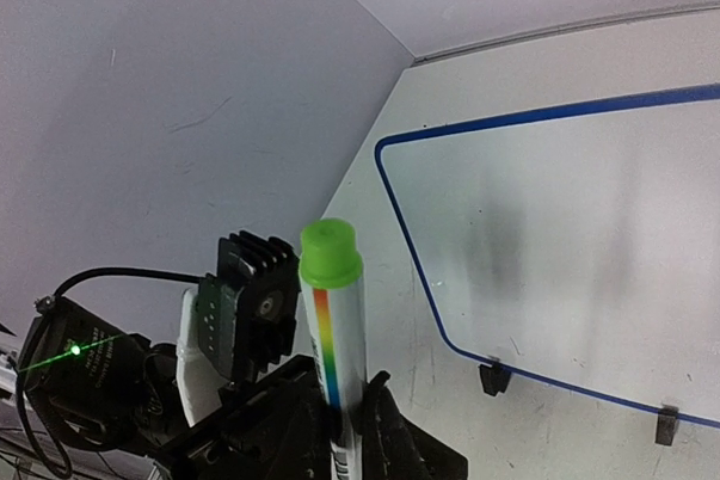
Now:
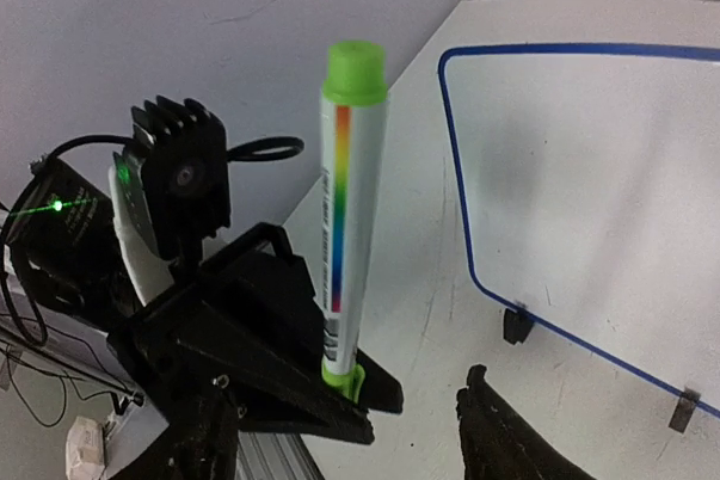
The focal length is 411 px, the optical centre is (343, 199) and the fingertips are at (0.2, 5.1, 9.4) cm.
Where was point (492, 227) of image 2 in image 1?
[453, 294]
